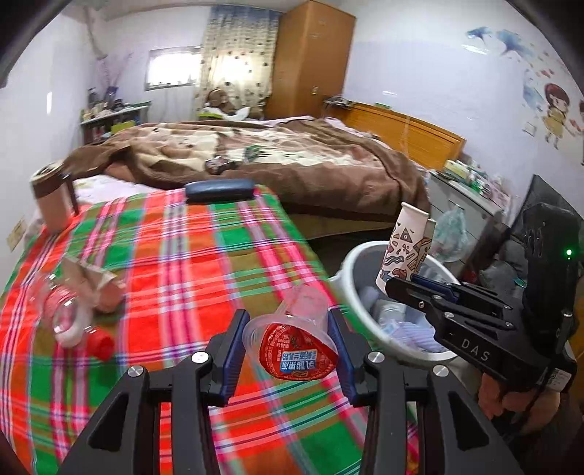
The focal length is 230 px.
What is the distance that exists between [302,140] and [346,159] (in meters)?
0.411

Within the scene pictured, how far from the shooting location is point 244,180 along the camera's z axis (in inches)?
17.90

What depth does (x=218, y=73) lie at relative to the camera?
184.4 centimetres

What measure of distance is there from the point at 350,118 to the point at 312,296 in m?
2.160

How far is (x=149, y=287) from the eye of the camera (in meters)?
0.235

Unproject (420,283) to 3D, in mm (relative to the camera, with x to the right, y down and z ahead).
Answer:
(112, 23, 168)

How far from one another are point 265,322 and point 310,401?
13.0 centimetres

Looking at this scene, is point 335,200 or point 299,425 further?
point 335,200

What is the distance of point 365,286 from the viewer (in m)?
0.393

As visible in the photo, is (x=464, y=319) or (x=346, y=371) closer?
(x=346, y=371)

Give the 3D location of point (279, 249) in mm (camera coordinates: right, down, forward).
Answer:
(-15, -10, 327)

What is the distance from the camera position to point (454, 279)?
329 mm

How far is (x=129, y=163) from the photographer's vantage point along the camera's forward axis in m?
0.645

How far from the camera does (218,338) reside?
9.1cm

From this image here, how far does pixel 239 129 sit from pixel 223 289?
58.58 inches

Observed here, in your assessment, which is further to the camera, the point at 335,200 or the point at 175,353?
the point at 335,200

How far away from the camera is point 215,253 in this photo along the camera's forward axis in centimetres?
30.1

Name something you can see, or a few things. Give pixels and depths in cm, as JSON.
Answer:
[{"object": "plaid cloth", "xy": [189, 255], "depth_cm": 28.9}, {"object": "soft brown blanket", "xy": [292, 164], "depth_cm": 80.3}]
